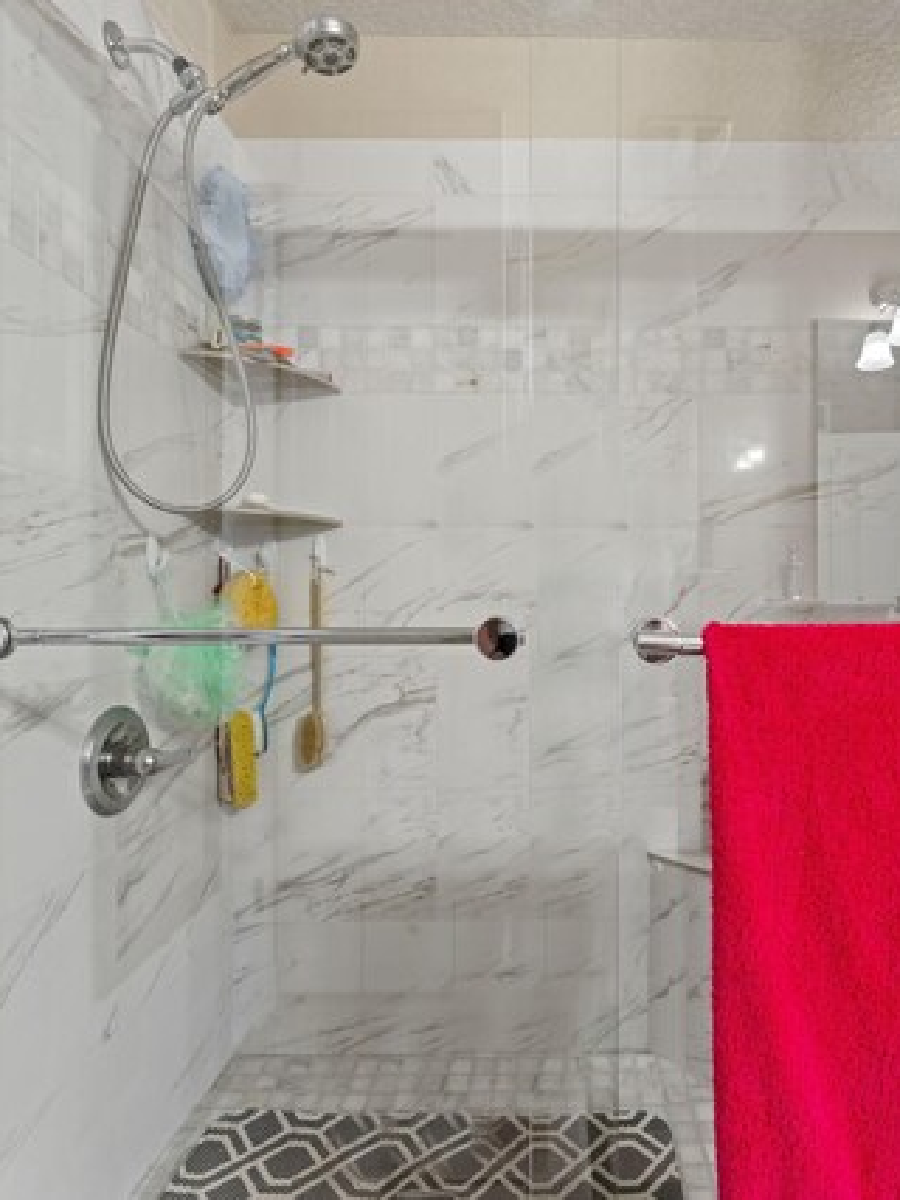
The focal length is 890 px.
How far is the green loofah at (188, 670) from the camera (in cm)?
97.7
